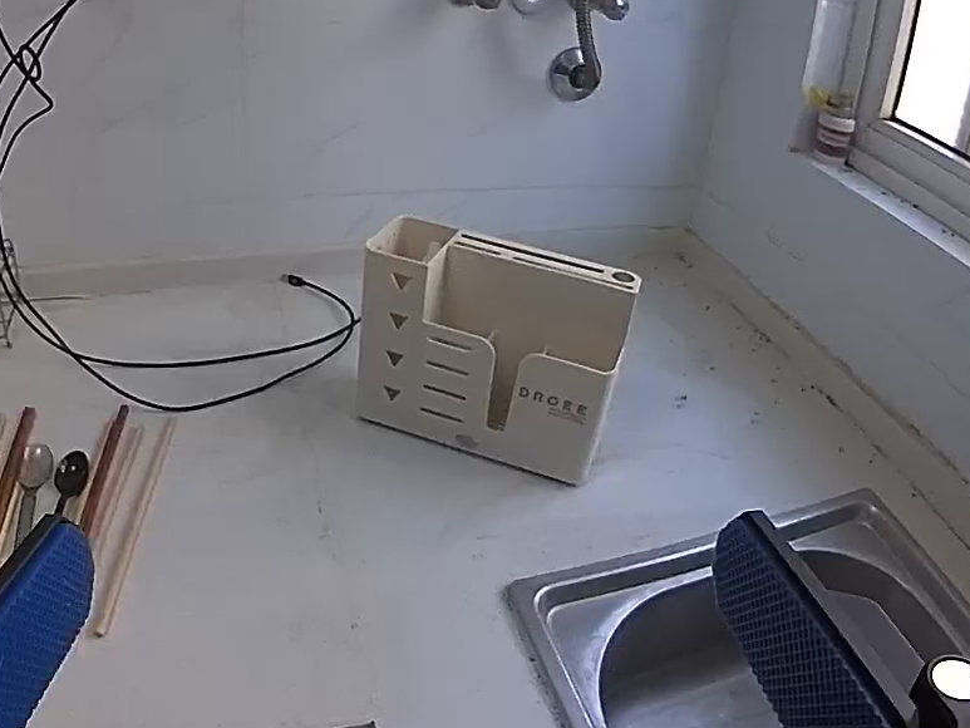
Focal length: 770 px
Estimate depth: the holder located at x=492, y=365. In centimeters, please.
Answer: 60.1 centimeters
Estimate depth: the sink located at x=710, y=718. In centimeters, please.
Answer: 57.0 centimeters
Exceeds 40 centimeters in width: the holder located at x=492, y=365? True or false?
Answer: false
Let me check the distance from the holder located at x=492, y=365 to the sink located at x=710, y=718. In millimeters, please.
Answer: 376 millimeters
